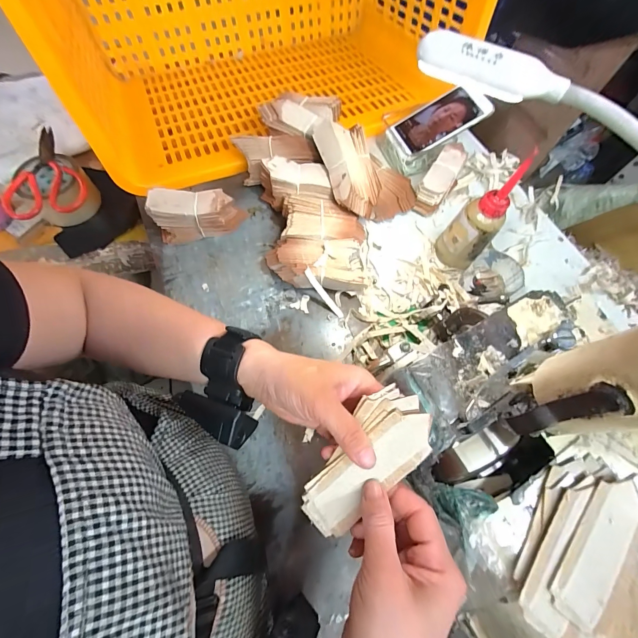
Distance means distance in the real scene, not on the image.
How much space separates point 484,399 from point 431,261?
27.1 centimetres

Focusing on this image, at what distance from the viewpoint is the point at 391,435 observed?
240 mm

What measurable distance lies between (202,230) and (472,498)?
45.4cm

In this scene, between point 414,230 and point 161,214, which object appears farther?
point 414,230

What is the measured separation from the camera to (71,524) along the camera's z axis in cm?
14.0

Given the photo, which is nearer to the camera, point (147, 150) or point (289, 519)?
point (289, 519)

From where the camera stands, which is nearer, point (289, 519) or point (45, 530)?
point (45, 530)

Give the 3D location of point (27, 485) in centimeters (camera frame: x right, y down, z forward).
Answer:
(-12.3, 7.0, 13.7)

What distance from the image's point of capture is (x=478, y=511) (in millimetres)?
264

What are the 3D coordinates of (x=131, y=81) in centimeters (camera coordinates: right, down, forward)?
(-38.1, -48.3, 65.9)

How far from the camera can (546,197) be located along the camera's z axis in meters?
0.752

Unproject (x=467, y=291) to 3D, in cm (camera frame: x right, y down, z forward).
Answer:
(20.9, -3.9, 45.6)

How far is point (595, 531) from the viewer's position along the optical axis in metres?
0.239

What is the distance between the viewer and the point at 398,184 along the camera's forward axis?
492 millimetres

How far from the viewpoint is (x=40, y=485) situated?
140mm

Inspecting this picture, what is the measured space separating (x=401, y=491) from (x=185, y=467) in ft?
0.582

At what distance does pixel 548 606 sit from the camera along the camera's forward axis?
0.228 meters

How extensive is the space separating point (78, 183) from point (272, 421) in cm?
47.6

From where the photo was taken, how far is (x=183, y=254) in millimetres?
482

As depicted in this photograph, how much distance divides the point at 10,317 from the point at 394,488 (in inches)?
11.58

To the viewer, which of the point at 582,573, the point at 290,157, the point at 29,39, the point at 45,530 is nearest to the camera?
the point at 45,530

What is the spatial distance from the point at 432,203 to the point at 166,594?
52.1 cm

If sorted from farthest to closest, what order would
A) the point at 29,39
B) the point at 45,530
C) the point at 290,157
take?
the point at 290,157, the point at 29,39, the point at 45,530
